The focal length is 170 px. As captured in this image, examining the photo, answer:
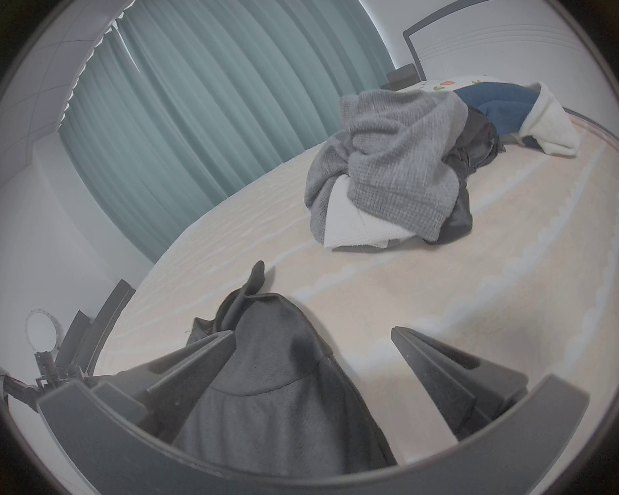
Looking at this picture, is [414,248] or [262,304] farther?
[262,304]

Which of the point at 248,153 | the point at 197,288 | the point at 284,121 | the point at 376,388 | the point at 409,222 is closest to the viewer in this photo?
the point at 376,388

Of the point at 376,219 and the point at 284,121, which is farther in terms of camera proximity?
the point at 284,121

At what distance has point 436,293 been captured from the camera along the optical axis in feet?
0.342

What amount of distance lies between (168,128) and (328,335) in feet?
5.524

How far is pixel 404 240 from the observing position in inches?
5.98

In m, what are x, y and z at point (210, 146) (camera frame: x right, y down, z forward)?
(-0.748, -0.756, 1.063)

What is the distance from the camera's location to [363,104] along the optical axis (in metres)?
0.152

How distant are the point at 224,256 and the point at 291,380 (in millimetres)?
302

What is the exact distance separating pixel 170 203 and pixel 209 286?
1638 mm

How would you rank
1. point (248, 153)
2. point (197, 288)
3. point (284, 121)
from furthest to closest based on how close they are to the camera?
point (248, 153)
point (284, 121)
point (197, 288)

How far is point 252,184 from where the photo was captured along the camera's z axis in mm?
928

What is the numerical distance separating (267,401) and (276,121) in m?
1.337

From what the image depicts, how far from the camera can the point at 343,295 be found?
144mm

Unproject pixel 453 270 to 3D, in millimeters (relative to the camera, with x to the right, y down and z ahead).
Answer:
(111, 18, 107)

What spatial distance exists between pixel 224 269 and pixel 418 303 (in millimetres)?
303

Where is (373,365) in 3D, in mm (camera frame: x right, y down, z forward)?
(41, 76, 93)

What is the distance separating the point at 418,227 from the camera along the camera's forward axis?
0.355 feet

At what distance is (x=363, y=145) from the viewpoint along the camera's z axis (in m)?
0.156

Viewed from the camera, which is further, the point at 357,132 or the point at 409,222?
the point at 357,132

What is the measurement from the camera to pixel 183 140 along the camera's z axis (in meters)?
1.004

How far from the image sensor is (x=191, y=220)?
1.463 m

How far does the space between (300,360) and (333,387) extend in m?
0.032
